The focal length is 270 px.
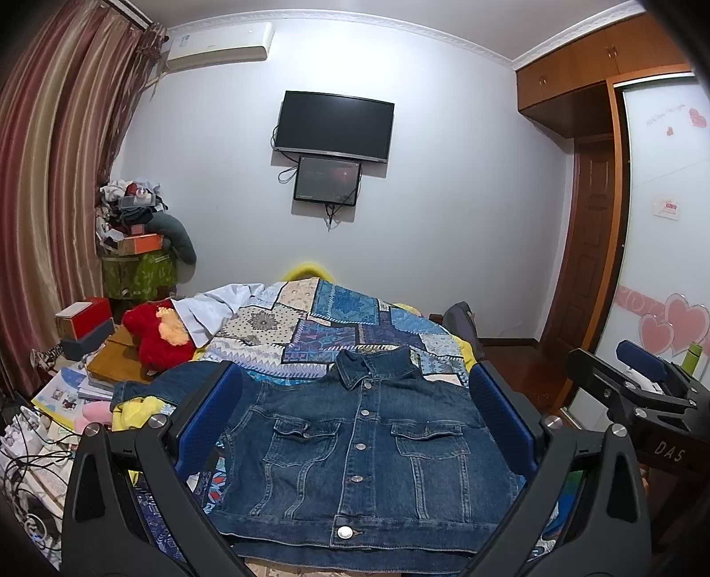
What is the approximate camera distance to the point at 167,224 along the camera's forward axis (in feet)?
4.650

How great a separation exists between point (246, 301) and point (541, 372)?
2.169m

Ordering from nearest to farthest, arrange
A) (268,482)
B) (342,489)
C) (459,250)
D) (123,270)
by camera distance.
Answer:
(342,489) < (268,482) < (123,270) < (459,250)

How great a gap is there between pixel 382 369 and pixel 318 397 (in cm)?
16.7

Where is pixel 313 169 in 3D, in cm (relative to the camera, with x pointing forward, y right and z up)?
(160.0, -26.7, 73.8)

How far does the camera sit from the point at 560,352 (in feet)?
6.006

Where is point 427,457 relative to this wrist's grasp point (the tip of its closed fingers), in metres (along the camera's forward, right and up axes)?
(0.206, 0.108, -0.219)

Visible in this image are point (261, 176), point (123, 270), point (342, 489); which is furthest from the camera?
point (261, 176)

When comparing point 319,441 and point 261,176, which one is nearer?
point 319,441

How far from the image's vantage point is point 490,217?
6.142 ft

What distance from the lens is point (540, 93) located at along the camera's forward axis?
4.388ft

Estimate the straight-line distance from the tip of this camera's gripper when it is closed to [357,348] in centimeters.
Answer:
60.0

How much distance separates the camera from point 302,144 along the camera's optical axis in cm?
155.9

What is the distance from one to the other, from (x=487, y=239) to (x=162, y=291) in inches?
93.82

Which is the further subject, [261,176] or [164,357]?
[261,176]

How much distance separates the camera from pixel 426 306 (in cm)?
201.8

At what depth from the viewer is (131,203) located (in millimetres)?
1235

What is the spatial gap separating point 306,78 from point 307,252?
4.141 feet

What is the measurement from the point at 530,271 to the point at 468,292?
0.665m

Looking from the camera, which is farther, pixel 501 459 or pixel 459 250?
pixel 459 250

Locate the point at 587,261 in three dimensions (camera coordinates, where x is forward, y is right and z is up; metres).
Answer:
(1.640, 1.923, 0.207)

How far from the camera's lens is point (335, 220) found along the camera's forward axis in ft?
5.841

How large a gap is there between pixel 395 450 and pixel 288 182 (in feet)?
5.530

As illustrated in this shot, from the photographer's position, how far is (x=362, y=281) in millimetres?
1918

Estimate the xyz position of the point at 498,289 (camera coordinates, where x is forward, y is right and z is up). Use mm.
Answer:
(2050, 1195, -28)

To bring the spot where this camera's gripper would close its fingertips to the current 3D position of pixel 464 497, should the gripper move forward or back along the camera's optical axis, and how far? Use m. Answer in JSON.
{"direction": "forward", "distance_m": 0.120}

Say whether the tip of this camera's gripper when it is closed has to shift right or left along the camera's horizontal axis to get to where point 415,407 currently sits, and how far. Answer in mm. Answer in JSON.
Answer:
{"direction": "right", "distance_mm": 129}
